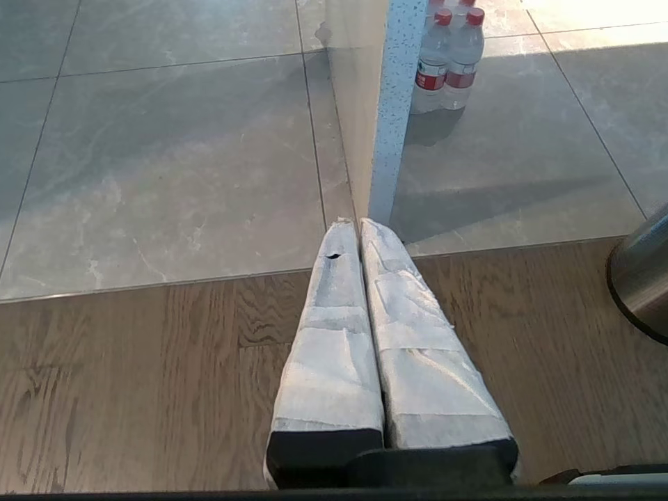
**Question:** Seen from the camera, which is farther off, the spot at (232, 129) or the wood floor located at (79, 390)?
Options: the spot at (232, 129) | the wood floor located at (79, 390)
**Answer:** the spot at (232, 129)

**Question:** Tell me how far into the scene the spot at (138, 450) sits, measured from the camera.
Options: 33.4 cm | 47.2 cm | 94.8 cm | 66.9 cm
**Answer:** 66.9 cm

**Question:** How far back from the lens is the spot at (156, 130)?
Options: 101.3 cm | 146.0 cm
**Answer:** 101.3 cm

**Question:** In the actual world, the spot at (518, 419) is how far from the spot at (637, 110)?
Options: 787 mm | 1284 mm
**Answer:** 787 mm

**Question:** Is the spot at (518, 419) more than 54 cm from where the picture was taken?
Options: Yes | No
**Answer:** Yes

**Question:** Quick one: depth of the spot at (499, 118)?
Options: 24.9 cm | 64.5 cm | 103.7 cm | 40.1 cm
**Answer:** 103.7 cm

